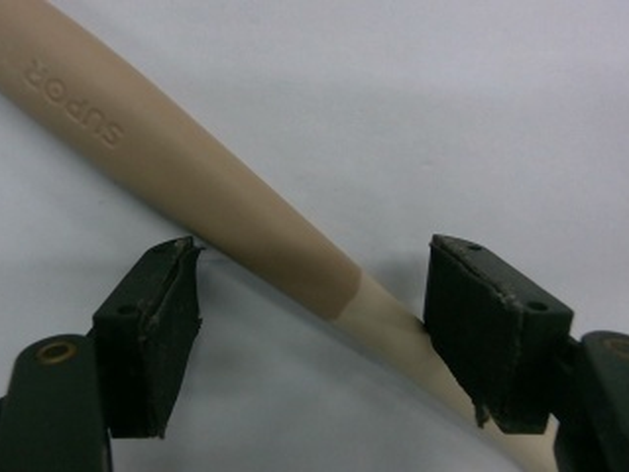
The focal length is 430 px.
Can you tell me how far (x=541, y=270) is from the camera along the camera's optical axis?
120 millimetres

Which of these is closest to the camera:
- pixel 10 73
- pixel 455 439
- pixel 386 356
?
pixel 10 73

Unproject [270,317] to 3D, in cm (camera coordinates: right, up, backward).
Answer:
(-1.1, -2.0, -10.2)

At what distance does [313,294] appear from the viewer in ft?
0.27

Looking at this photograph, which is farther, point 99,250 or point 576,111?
point 576,111

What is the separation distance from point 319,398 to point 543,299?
57mm

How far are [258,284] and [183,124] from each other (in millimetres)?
42

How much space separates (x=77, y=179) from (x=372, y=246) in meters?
0.07

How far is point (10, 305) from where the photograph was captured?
88 mm

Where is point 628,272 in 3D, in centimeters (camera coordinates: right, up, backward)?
(8.7, -1.0, -12.7)

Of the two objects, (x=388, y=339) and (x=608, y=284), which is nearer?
(x=388, y=339)

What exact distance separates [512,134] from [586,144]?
23 millimetres

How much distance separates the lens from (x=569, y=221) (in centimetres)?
12.3

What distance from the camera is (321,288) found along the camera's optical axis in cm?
8.3

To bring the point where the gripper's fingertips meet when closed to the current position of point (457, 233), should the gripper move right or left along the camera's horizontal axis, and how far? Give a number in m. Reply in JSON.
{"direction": "right", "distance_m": 0.036}

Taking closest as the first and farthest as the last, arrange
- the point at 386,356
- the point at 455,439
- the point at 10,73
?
the point at 10,73 < the point at 386,356 < the point at 455,439

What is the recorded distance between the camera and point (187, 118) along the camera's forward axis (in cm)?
7.7

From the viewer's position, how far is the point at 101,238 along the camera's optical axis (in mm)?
93

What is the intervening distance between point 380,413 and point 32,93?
0.10 metres

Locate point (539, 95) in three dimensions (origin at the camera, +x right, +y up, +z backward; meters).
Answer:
(0.061, 0.039, -0.122)

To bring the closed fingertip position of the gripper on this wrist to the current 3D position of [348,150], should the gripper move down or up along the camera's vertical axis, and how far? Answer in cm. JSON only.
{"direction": "up", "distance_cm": 2.8}

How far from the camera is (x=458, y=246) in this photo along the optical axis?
0.09 metres

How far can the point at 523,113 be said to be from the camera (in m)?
0.12

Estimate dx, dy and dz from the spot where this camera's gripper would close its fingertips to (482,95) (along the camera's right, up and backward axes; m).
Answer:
(0.044, 0.044, -0.005)

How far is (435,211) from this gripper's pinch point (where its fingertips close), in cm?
3.3

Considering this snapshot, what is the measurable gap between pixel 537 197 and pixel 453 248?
0.166 feet
